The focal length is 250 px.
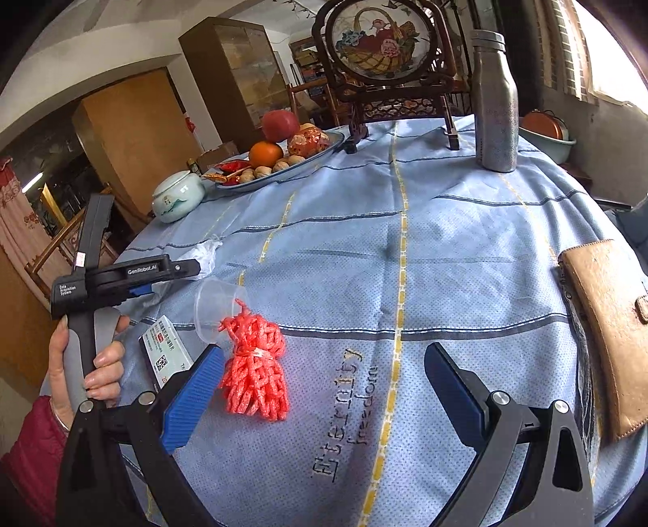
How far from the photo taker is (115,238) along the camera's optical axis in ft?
7.701

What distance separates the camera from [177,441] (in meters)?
0.059

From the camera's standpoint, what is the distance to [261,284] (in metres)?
0.238

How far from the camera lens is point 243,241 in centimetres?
30.8

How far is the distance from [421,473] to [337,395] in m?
0.072

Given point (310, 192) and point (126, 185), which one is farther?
point (126, 185)

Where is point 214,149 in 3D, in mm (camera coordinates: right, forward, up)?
(-1039, 1939, 1160)

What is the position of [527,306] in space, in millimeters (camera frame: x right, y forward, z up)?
(148, 138, -23)

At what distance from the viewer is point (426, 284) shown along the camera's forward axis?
185mm

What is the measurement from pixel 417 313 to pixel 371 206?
0.161m

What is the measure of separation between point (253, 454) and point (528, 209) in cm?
34.6

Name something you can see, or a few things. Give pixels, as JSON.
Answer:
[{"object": "clear plastic cup", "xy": [214, 304]}, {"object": "tan wallet", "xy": [603, 324]}]

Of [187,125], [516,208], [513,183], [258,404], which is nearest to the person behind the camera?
[258,404]

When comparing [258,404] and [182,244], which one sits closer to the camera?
[258,404]

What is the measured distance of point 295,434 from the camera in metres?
0.130

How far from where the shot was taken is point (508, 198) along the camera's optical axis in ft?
0.755

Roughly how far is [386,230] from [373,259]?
42 millimetres

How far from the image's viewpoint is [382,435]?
4.57 inches
